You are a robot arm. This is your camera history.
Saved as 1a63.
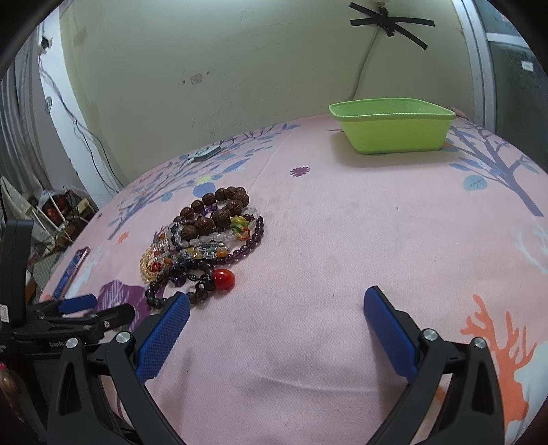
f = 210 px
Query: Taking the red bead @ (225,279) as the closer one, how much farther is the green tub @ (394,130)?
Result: The gap is 55 mm.
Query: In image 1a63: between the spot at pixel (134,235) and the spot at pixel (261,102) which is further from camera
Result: Looks like the spot at pixel (261,102).
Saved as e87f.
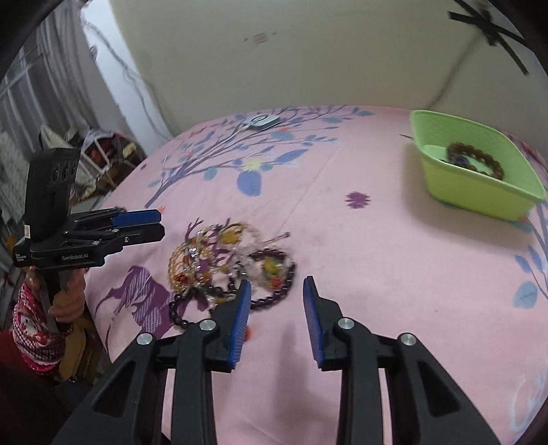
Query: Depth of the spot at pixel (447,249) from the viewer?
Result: I'd say 139 mm.
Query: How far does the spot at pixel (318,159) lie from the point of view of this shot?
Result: That's 278 mm.
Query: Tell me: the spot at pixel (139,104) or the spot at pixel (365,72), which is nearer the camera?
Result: The spot at pixel (365,72) is the nearer one.
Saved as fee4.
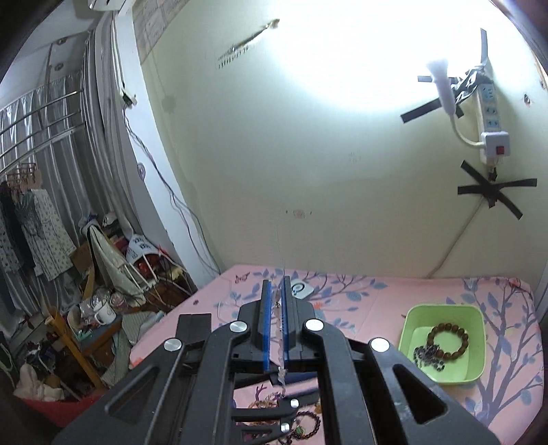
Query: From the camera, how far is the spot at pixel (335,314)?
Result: Estimated at 487 mm.
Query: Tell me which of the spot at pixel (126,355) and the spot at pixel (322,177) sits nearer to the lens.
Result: Should be the spot at pixel (322,177).
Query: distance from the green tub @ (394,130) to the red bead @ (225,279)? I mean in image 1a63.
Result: I get 241 mm.
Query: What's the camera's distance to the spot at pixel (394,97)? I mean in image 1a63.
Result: It's about 381 mm away.
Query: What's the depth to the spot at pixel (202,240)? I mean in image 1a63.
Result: Approximately 176 mm.
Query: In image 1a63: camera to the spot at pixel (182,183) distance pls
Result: Depth: 374 mm.
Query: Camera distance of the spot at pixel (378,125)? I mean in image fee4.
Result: Somewhere near 356 mm.
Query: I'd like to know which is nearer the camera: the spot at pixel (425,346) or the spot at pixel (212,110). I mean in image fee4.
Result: Pretty sure it's the spot at pixel (425,346).
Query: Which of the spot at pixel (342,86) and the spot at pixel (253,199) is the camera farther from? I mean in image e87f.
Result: It's the spot at pixel (342,86).
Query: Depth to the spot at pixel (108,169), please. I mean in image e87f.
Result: Somewhere near 649 mm.
